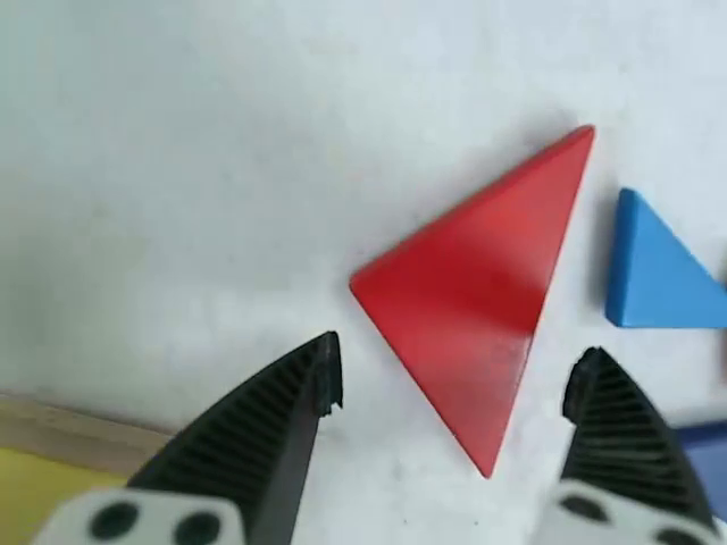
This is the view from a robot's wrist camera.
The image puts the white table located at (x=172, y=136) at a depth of 14.7 centimetres.
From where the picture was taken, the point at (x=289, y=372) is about 11.0 centimetres away.
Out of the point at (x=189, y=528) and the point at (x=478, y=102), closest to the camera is the point at (x=189, y=528).
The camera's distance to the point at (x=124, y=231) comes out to 15.6 centimetres.
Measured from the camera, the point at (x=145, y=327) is 16.5 centimetres away.
